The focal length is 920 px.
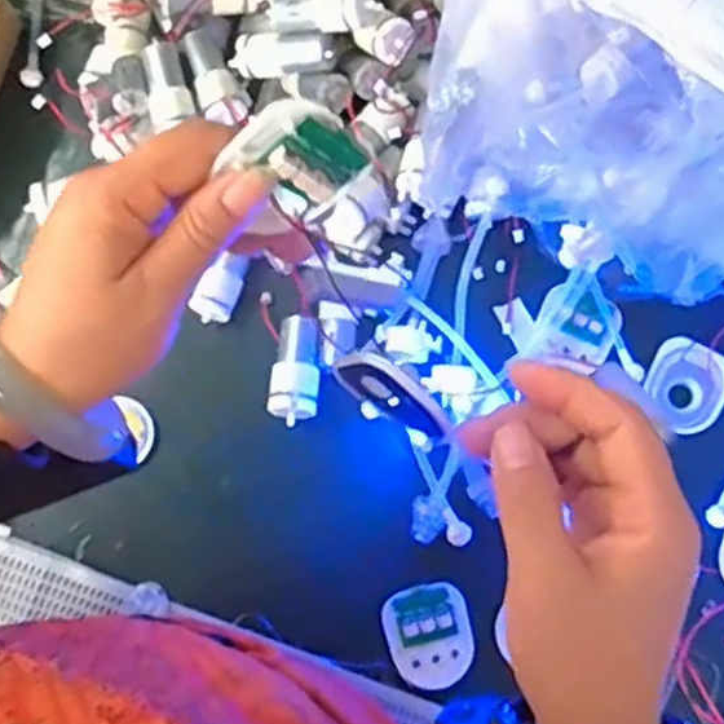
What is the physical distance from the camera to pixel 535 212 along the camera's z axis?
0.59m

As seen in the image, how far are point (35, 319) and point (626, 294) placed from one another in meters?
0.40

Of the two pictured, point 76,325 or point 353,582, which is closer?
point 76,325

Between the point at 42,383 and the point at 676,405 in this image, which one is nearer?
the point at 42,383

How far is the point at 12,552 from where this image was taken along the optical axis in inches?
22.31

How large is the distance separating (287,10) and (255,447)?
27.3 centimetres

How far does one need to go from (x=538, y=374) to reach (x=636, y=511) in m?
0.06

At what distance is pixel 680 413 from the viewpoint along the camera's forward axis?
580 millimetres

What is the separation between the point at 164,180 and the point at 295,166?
44 mm

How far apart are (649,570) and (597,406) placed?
0.06 meters

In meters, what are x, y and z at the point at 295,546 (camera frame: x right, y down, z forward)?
(-0.043, 0.118, 0.590)

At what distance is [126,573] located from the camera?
0.58 meters

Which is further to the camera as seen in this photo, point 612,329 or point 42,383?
point 612,329

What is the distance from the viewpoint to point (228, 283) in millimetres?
585

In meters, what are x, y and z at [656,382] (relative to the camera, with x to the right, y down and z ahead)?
(0.187, 0.013, 0.585)

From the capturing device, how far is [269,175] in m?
0.31

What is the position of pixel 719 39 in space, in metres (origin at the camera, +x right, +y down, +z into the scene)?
(0.176, -0.159, 0.450)

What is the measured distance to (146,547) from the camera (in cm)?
58.4

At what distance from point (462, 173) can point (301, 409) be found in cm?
18.1

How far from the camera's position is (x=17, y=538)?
569 millimetres

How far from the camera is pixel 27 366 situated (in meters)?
0.31
